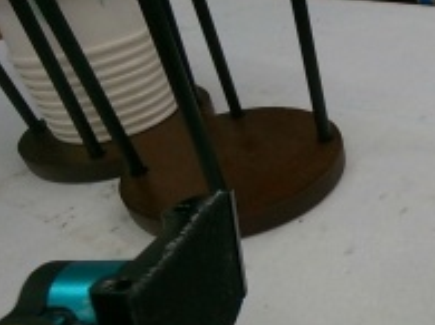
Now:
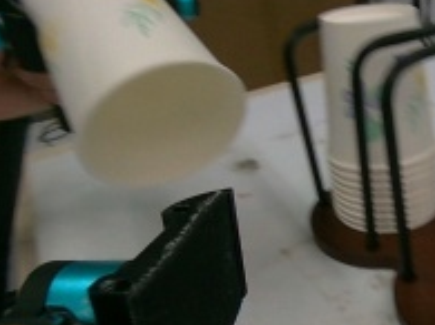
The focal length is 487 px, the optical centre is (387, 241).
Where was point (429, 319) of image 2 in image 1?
[160, 202]
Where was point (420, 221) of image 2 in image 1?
[151, 120]
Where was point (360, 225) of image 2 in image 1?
[75, 136]
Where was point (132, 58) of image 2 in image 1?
out of view
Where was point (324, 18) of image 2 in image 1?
out of view
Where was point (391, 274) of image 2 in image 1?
[126, 180]
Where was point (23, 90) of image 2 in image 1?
out of view
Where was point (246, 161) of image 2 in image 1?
out of view
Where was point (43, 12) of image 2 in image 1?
out of view
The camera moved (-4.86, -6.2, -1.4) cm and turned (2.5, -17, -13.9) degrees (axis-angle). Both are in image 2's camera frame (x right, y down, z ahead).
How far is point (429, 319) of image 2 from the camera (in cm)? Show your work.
In image 1: (160, 202)
Lens distortion: small
With the camera's turn undone = (160, 202) rotated by (-2.5, 17, 13.9) degrees = (330, 193)
Parallax in y = 193 - 319 = -126 px
Pixels from centre = 193 - 241 = -48 px
Depth = (focal length * move down - pixels from centre * move ahead) / parallax = (487 * (-6.2) - (-48) * (-1.4)) / (-126) = (-3019.4 - 67.2) / (-126) = -3086.6 / (-126) = 24.5 cm
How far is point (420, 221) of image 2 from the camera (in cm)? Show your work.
In image 1: (151, 120)
Lens distortion: small
With the camera's turn undone = (151, 120) rotated by (-2.5, 17, 13.9) degrees = (341, 119)
Parallax in y = 119 - 221 = -102 px
Pixels from centre = 119 - 241 = -122 px
Depth = (focal length * move down - pixels from centre * move ahead) / parallax = (487 * (-6.2) - (-122) * (-1.4)) / (-102) = (-3019.4 - 170.8) / (-102) = -3190.2 / (-102) = 31.3 cm
